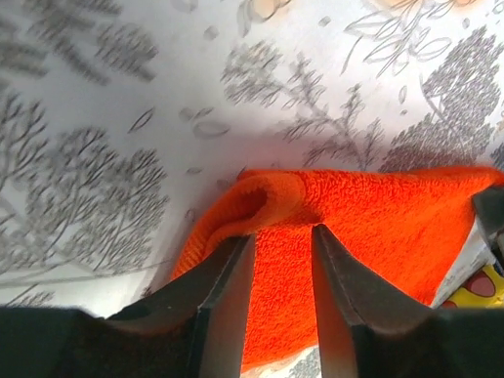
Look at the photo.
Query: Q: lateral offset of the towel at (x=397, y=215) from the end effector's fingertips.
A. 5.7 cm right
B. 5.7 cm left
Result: A
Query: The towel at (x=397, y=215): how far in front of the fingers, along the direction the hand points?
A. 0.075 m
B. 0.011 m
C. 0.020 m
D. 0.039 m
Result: D
